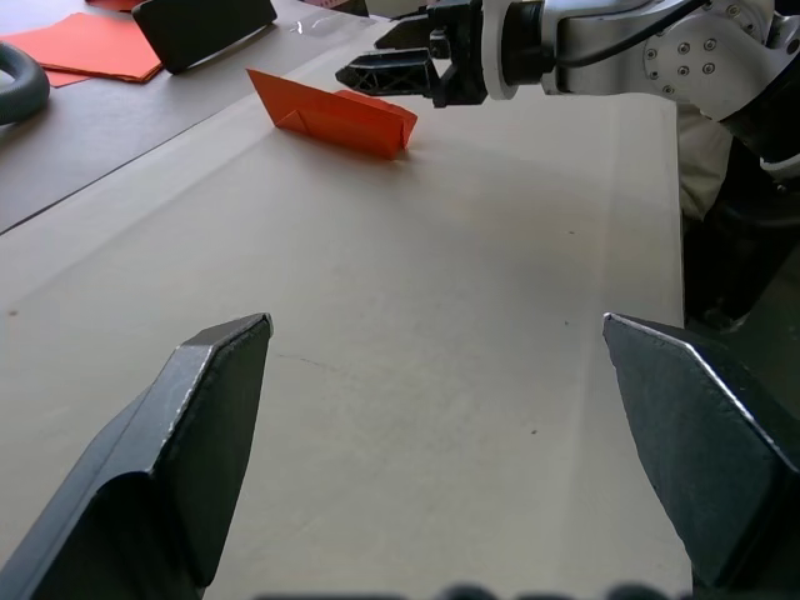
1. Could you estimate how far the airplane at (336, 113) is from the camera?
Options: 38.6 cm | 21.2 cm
38.6 cm
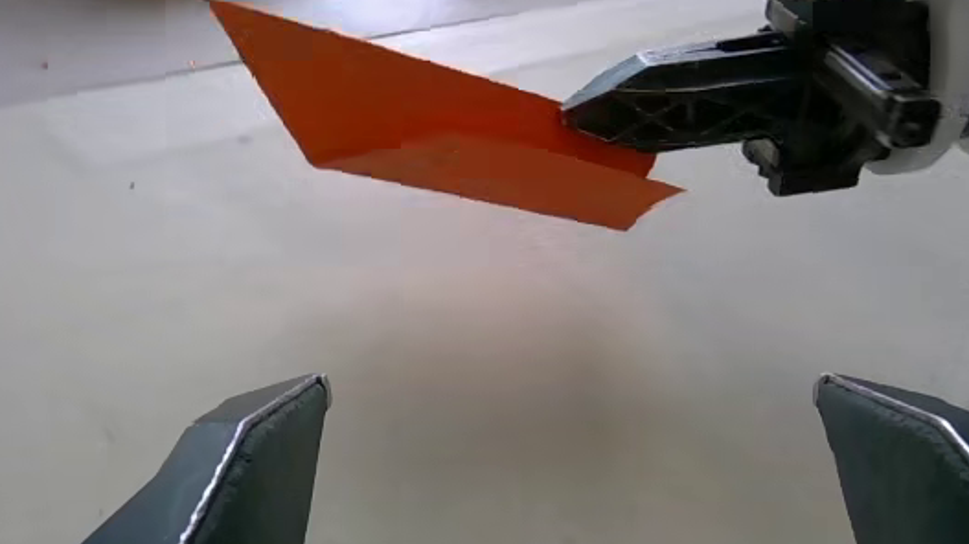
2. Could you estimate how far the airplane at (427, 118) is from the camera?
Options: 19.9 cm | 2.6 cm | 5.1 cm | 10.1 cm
19.9 cm
